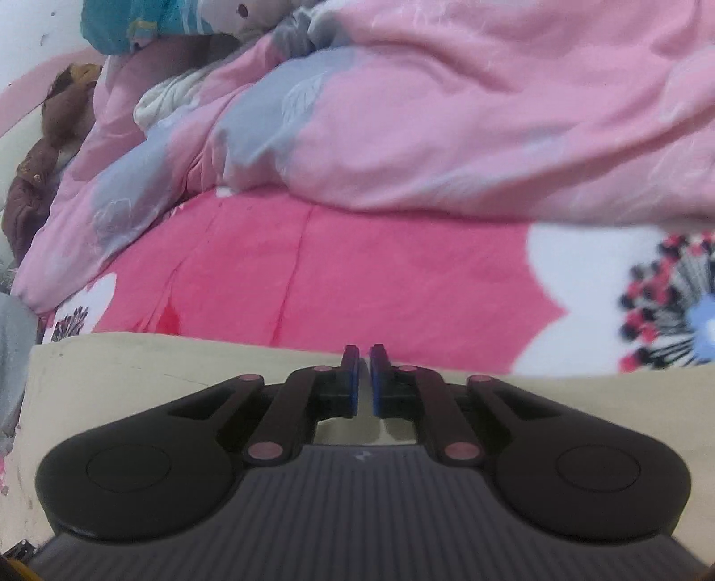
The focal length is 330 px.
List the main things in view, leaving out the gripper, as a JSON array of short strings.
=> ["pink and grey blanket", "pink sheet with white flower shapes", "cream-coloured surface", "brown plush-looking item", "teal patterned fabric item"]
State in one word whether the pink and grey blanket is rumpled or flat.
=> Rumpled
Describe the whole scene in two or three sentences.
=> A black two-fingered gripper is at the bottom of the view, facing what looks like a bed with a pink sheet printed with white flower shapes. A rumpled pink and grey blanket lies across the sheet, and a cream-coloured surface runs along the near edge. A brown plush-looking item and a teal patterned item are visible toward the upper left.
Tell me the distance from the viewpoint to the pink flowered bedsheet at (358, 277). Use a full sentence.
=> From the lens, the pink flowered bedsheet at (358, 277) is about 199 mm away.
